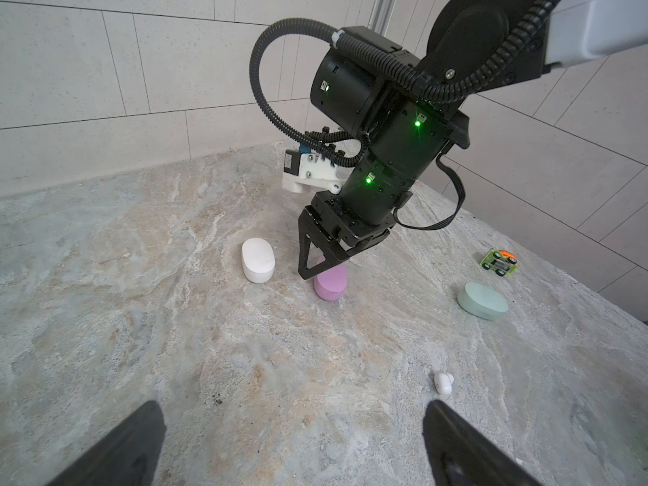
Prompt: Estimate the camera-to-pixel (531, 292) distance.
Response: approx. 0.457 m

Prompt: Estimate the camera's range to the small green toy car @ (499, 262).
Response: approx. 0.471 m

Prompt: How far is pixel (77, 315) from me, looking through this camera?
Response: approx. 0.237 m

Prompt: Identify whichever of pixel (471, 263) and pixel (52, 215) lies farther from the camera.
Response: pixel (471, 263)

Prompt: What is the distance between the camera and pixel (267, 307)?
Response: approx. 0.302 m

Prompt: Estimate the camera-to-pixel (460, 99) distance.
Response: approx. 0.192 m

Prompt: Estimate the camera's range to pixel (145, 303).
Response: approx. 0.264 m

